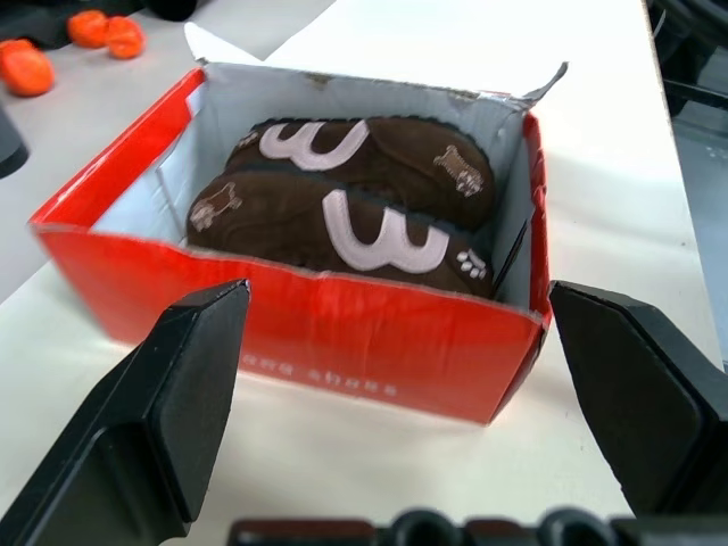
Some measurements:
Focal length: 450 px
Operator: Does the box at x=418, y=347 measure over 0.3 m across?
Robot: No
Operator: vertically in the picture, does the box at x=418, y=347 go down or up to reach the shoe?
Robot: up
